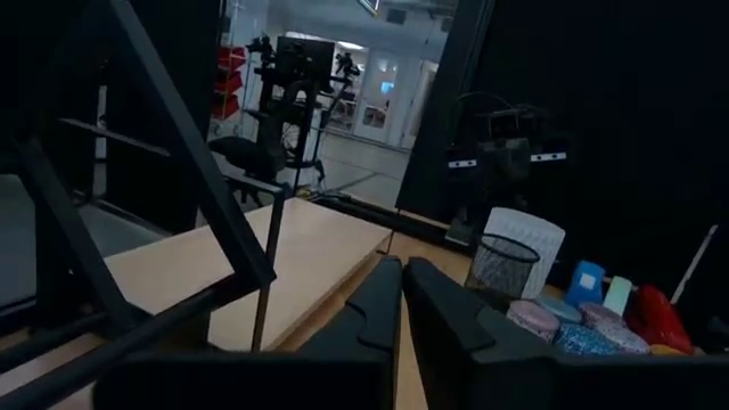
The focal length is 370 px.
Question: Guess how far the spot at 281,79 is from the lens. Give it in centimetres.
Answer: 302.2

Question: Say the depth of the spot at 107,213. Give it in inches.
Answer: 86.6

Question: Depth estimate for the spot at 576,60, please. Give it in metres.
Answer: 0.808

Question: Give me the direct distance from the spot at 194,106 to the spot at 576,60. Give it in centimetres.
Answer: 160.5

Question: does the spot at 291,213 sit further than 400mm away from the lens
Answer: Yes

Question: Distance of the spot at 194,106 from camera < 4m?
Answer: Yes

